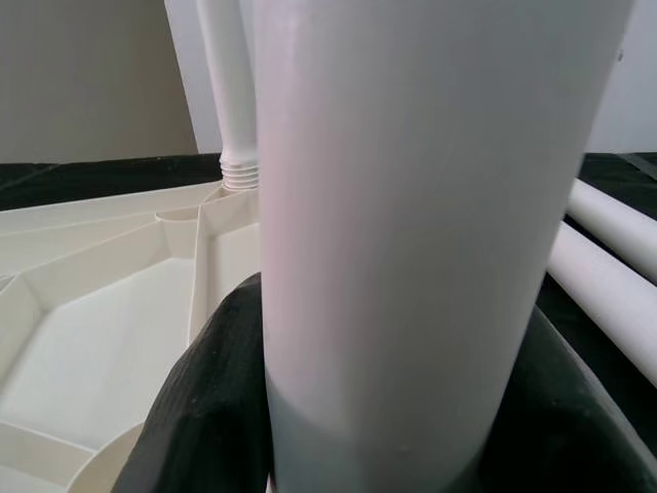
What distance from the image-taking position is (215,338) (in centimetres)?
6.4

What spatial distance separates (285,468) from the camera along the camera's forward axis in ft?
0.209

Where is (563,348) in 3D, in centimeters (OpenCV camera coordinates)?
(3.5, 1.6, 6.2)

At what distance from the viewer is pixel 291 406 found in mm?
58

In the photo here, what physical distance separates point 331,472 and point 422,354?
0.023 metres

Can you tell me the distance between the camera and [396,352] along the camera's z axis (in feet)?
0.172

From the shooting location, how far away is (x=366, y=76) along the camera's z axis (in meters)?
0.045

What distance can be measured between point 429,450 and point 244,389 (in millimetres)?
26

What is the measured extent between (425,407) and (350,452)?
1.2 cm

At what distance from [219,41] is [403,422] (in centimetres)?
33.9

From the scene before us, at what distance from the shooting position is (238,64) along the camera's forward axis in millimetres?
334

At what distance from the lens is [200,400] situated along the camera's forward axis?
0.180 ft

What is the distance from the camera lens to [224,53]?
0.329m

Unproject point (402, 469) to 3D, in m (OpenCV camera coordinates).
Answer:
(0.010, 0.032, 0.057)

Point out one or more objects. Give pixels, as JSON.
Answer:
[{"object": "leg", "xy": [411, 205]}]
